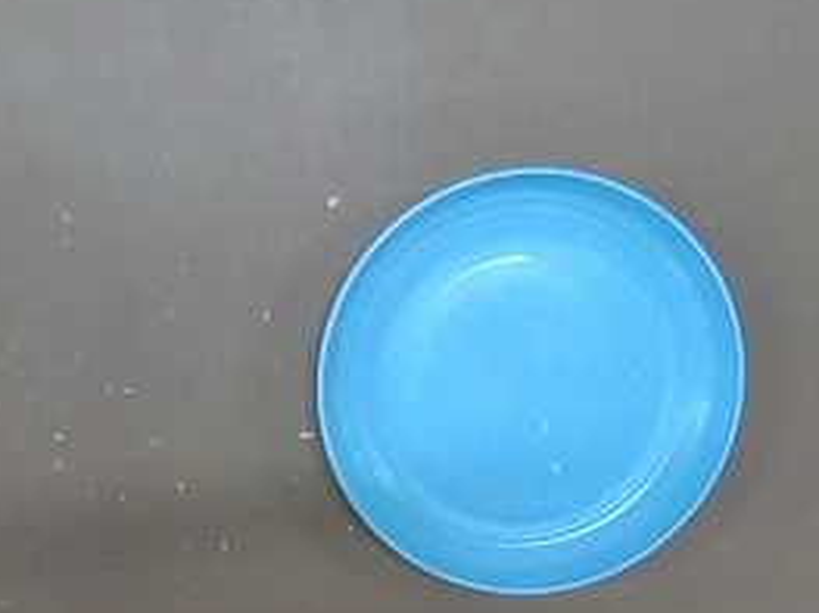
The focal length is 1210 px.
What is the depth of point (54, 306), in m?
0.573
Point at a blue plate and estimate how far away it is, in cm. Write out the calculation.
Position in the image: (534, 343)
Edges: (319, 381), (742, 381)
Size in pixels = 742 - 319 = 423 px
Real size ~ 19.8 cm
Distance from the camera = focal length * real size / size in pixels = 1210 * 19.8 / 423 = 56.6 cm
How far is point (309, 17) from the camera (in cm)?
55.1
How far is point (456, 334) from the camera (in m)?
0.570
